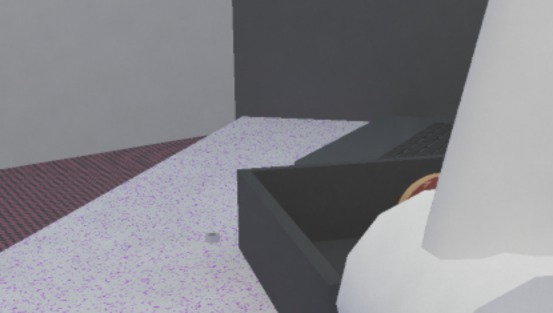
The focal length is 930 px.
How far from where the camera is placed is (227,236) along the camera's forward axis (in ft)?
2.94

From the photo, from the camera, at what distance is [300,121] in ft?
4.75

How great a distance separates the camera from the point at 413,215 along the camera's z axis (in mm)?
336

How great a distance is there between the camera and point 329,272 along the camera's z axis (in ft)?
1.90

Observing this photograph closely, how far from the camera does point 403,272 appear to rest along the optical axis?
0.31 m

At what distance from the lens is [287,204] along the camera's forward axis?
849 millimetres

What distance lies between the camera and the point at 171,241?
0.88m
